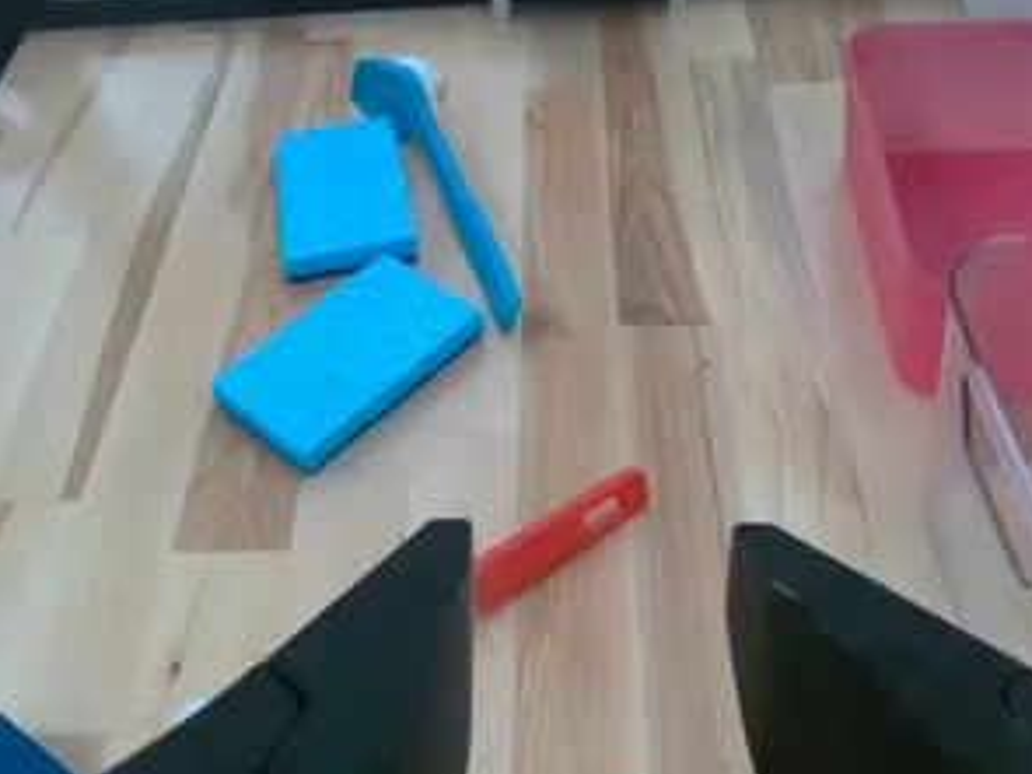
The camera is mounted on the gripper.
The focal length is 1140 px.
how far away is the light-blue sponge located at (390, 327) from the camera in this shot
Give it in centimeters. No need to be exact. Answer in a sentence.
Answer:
Seen from the camera, the light-blue sponge located at (390, 327) lies at a depth of 47 centimeters.
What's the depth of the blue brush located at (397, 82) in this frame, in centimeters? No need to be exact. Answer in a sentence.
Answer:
The depth at the blue brush located at (397, 82) is 56 centimeters.
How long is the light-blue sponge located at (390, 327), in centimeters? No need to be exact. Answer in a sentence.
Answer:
The span of the light-blue sponge located at (390, 327) along its longest direction is 10 centimeters.
